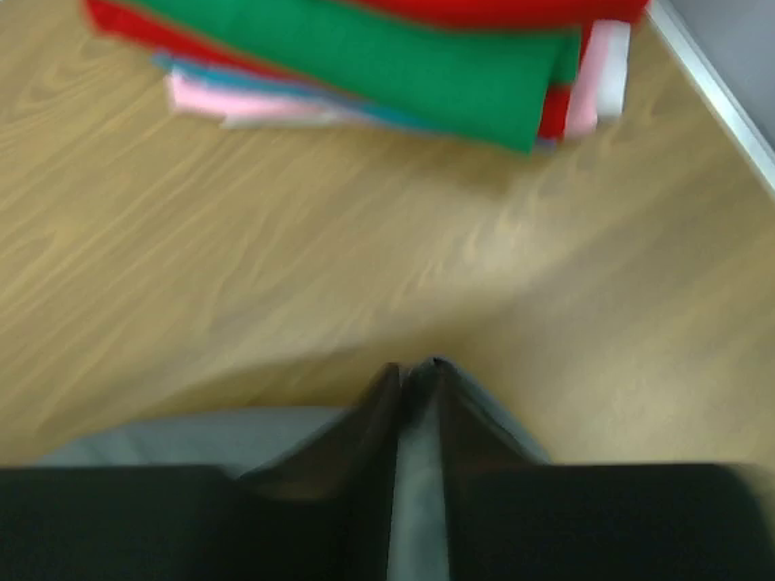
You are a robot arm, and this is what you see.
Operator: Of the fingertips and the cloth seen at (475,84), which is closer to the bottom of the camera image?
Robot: the fingertips
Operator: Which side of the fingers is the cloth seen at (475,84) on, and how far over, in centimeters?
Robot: 2.1 cm right
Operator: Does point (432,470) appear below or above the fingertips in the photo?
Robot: below
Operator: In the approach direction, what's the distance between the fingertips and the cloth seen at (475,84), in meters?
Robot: approximately 0.116 m
